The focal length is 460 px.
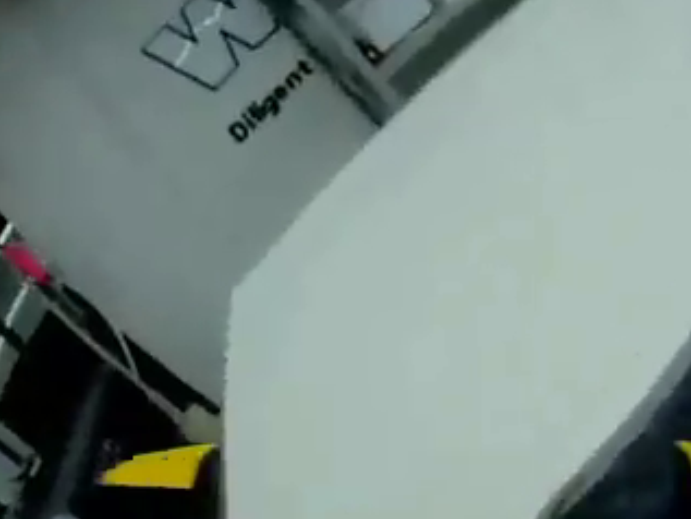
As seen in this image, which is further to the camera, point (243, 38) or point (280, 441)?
point (243, 38)

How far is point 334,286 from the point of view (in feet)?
1.428

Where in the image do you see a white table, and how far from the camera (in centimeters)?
(539, 273), 23.4 centimeters

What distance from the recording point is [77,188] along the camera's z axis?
197.8cm

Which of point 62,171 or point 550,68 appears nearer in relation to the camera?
point 550,68

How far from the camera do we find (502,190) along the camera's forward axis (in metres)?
0.321

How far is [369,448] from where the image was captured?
0.246 m

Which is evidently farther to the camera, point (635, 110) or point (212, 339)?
point (212, 339)

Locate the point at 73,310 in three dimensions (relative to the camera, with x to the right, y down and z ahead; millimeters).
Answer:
(-1336, 245, 1955)

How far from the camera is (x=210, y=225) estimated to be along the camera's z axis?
2.243 m

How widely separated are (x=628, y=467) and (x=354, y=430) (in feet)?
0.566

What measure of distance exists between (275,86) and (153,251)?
3.310 feet

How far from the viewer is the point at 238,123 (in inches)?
86.68

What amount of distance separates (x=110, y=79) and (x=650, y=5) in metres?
2.283

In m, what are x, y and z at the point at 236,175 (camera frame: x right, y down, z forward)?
(-0.553, -0.410, 2.251)

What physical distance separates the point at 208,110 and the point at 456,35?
4.429 ft

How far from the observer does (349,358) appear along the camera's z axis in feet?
1.080

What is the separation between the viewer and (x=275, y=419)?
13.84 inches
